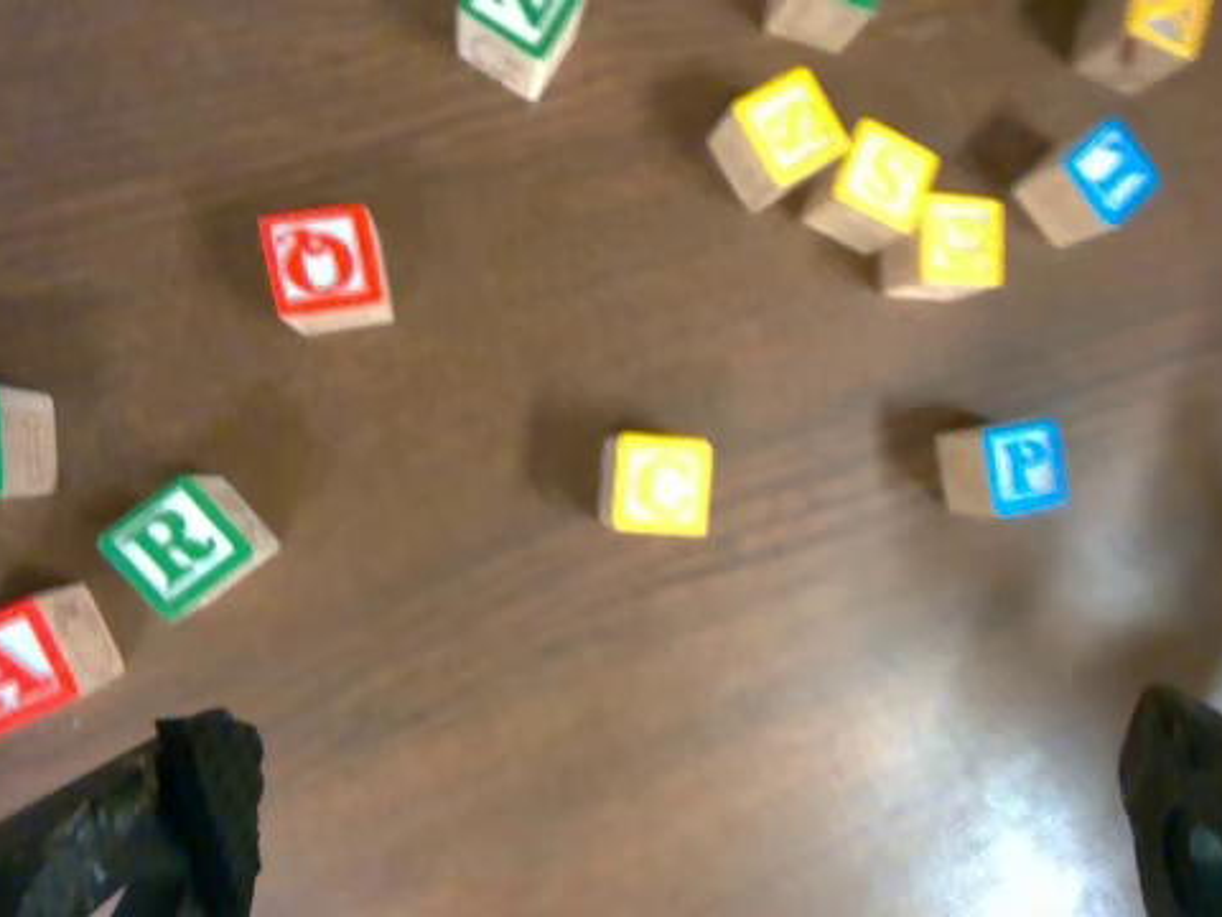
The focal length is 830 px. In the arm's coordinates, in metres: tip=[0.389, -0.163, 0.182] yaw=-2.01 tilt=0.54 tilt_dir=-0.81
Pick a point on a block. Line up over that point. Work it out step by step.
Block: at (6, 668)
Spot straight below the gripper: (543, 579)
Error right in the image ≈ -0.146 m
Error up in the image ≈ -0.019 m
Image right, in the arm's axes = (cos(yaw), sin(yaw)) = (cos(-2.01), sin(-2.01)) = (-0.425, -0.905)
Image up, in the arm's axes = (-sin(yaw), cos(yaw)) = (0.905, -0.425)
Move = error right × image right + error up × image up = -0.146 × (-0.425, -0.905) + (-0.019) × (0.905, -0.425) = (0.045, 0.140) m
Goal = tip + move = (0.389, -0.163) + (0.045, 0.140) = (0.434, -0.023) m
Distance to move = √(0.045² + 0.140²) = 0.147 m
Lined up already (within 0.02 m)? 0.147 ≥ 0.02, so no
